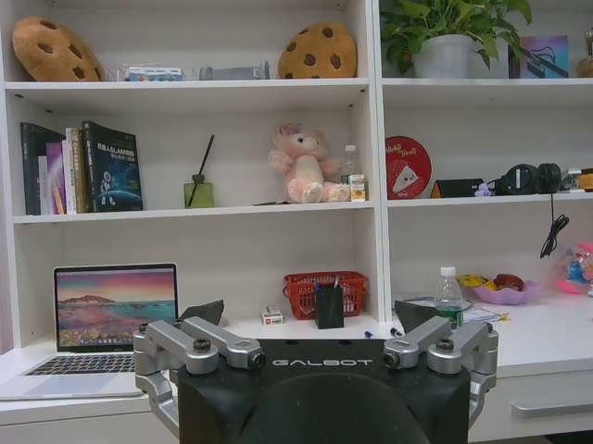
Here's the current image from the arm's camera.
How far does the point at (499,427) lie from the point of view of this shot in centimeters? 71.5 centimeters.
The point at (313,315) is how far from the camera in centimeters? 107.0 centimeters.
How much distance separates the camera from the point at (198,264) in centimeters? 119.9 centimeters.
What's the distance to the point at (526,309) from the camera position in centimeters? 107.5 centimeters.
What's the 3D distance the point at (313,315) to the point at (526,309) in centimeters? 63.9 centimeters.
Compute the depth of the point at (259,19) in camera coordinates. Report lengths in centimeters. 119.9 centimeters.
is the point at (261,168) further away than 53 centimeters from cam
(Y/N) Y.
